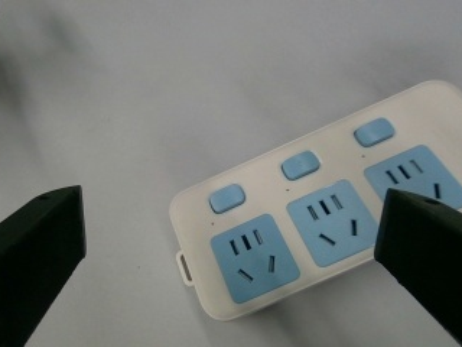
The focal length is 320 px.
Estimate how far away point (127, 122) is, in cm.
24.0
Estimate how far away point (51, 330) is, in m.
0.192
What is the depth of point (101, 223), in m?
0.212
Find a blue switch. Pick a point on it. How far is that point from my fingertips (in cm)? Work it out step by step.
Where the fingertips would meet: pixel (222, 191), depth: about 11.2 cm
Blue switch: pixel (374, 132), depth: about 16.1 cm
Ahead = object depth - fingertip depth = 16.1 - 11.2 = 4.9 cm
Right of the fingertips: about 8.2 cm
Down from the fingertips: about -2.8 cm
Straight-line distance = sqrt(ahead^2 + right^2 + down^2) = sqrt(4.9^2 + 8.2^2 + (-2.8)^2) = 10.0 cm
